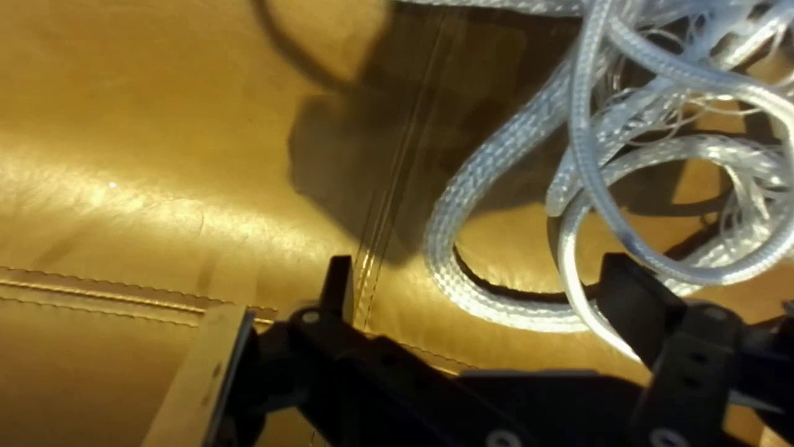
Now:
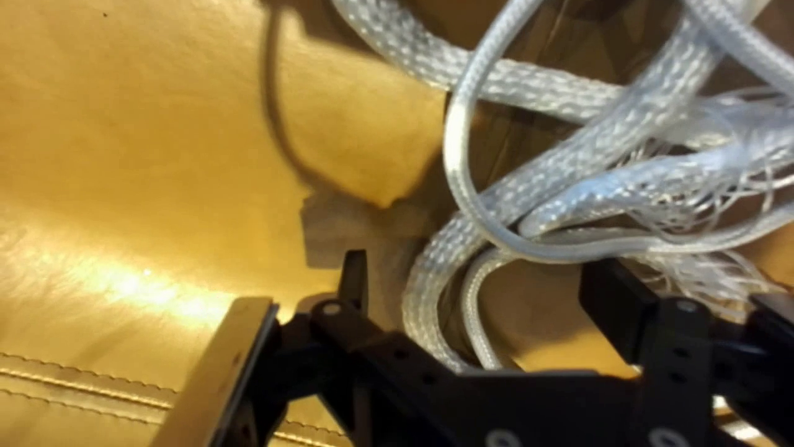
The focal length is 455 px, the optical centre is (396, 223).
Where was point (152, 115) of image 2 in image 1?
[94, 27]
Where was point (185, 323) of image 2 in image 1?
[155, 229]
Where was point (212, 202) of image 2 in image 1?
[166, 114]
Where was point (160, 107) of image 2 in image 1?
[101, 19]
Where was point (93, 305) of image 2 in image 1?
[65, 218]
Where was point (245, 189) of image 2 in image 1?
[197, 100]
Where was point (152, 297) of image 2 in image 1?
[121, 208]
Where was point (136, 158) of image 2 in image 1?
[84, 72]
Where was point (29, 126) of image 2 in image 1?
out of view
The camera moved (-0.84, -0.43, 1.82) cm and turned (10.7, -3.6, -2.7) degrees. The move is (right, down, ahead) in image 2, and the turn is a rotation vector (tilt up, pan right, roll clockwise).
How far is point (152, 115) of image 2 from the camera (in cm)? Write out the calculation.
Match in image 1: (94, 27)
Lens distortion: small
Corrected for the turn = (94, 27) rotated by (-10.7, 3.6, 2.7) degrees = (157, 115)
Parallax in x = 157 − 152 = 5 px, too small to triangulate
Depth ≈ 15.6 cm
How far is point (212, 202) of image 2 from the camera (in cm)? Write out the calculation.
Match in image 1: (166, 114)
Lens distortion: small
Corrected for the turn = (166, 114) rotated by (-10.7, 3.6, 2.7) degrees = (210, 193)
Parallax in y = 193 − 202 = -9 px, too small to triangulate
Depth ≈ 16.8 cm
